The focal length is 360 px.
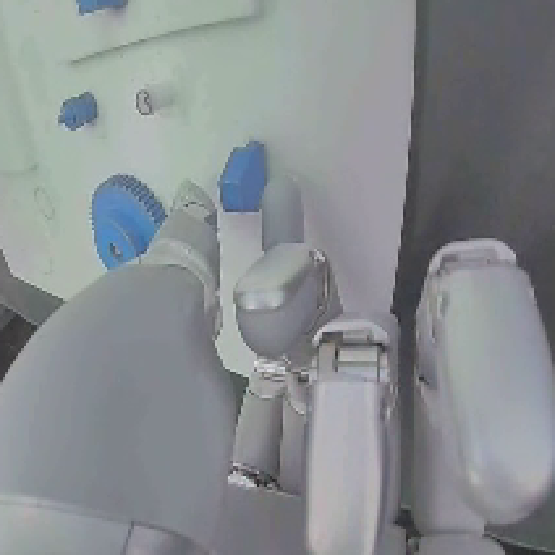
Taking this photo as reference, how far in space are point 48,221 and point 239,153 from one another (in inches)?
7.61

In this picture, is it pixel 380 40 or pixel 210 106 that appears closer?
pixel 380 40

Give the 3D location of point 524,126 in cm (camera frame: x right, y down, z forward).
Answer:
(8.7, -4.1, 10.4)

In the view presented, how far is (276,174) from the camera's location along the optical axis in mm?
145

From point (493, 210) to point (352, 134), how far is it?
59 millimetres

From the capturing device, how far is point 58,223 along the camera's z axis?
0.760ft

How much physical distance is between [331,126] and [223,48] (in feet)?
0.157

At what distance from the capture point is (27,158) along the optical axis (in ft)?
0.641

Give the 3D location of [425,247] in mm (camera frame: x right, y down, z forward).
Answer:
(61, -10, 141)

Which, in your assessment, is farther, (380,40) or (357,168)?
(357,168)

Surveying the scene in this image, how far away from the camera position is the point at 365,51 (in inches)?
4.27

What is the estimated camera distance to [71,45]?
0.461 feet

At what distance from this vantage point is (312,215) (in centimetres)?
14.8

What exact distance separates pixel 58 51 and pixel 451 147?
0.607 feet

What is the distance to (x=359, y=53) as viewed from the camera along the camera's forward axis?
0.360 ft

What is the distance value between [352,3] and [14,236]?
332mm

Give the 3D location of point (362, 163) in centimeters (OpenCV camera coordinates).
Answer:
(3.2, -3.4, 12.9)

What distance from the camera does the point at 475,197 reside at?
123 mm

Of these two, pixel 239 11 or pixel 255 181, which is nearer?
pixel 239 11

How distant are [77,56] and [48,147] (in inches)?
3.00

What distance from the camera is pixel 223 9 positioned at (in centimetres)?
11.0
